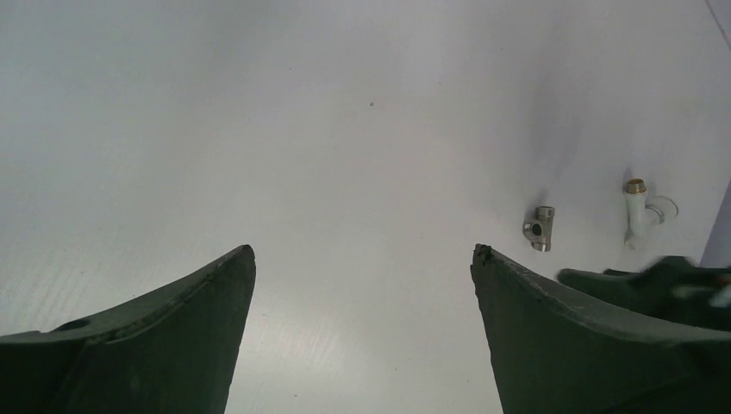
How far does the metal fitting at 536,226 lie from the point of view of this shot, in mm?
Roughly 429 mm from the viewpoint.

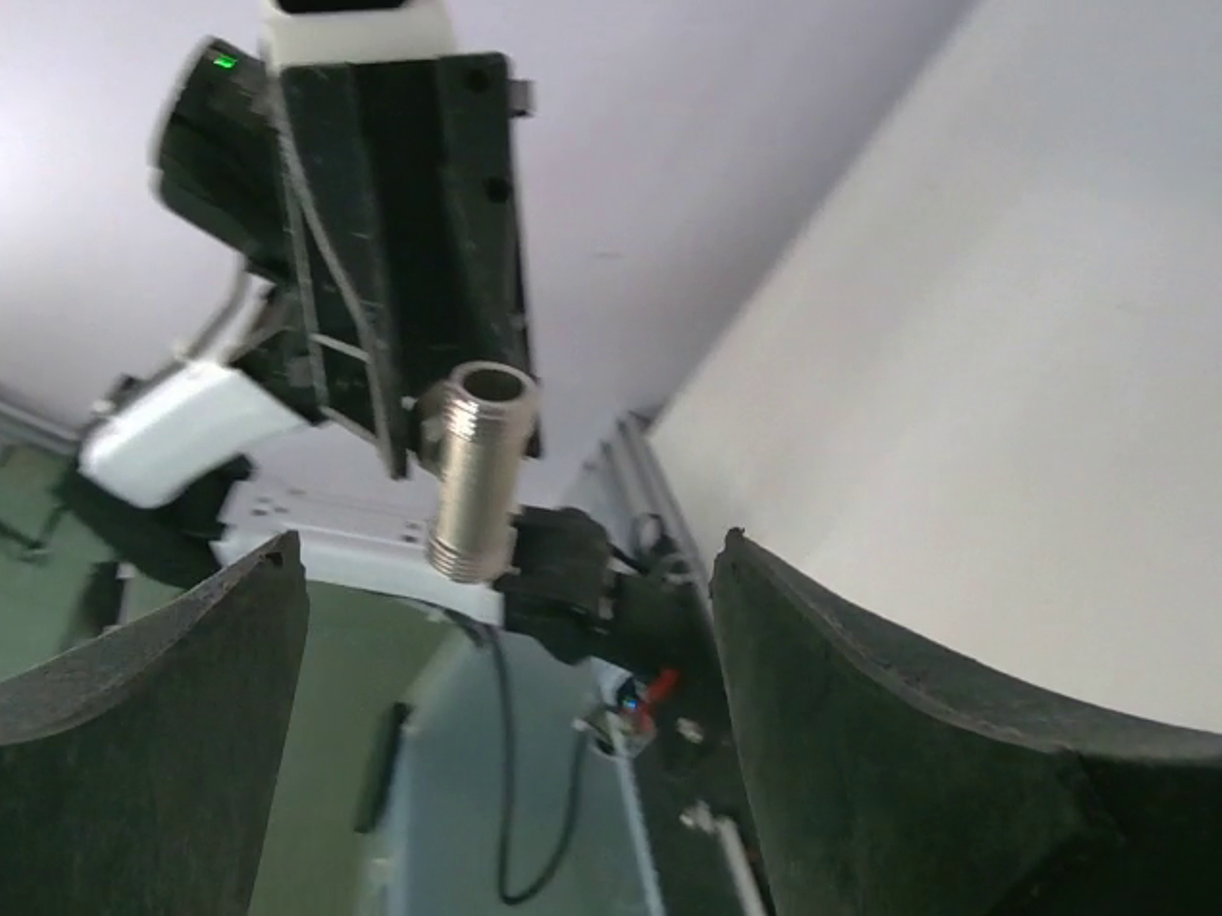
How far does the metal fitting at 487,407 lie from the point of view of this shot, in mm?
Roughly 183 mm from the viewpoint.

